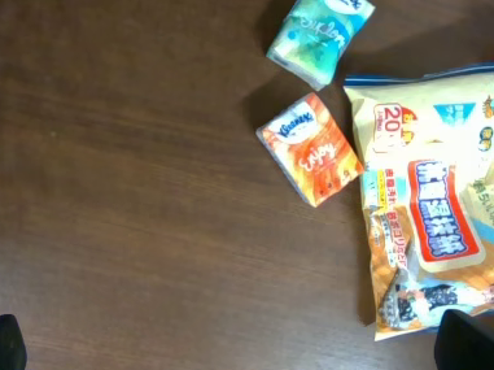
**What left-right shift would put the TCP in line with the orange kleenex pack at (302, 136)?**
right: 5.3cm

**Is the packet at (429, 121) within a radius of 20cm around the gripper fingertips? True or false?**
false

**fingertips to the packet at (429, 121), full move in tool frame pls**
right: 15.3cm / down: 2.5cm / forward: 24.6cm

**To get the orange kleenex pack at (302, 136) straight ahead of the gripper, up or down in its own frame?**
down

